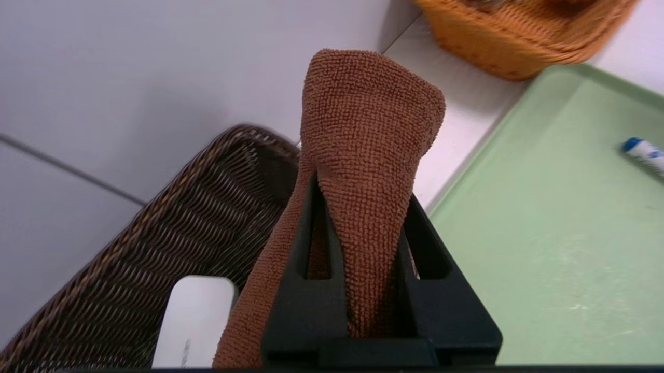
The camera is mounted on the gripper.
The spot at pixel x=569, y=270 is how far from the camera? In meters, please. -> About 0.298 meters.
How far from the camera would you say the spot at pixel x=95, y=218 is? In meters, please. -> About 0.238 meters.
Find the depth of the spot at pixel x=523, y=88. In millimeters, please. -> About 373 millimeters.
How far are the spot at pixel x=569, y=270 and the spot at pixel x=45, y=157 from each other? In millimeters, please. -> About 405 millimeters.
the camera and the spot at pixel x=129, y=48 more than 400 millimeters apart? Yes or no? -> No.
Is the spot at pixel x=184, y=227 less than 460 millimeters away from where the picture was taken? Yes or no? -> Yes.
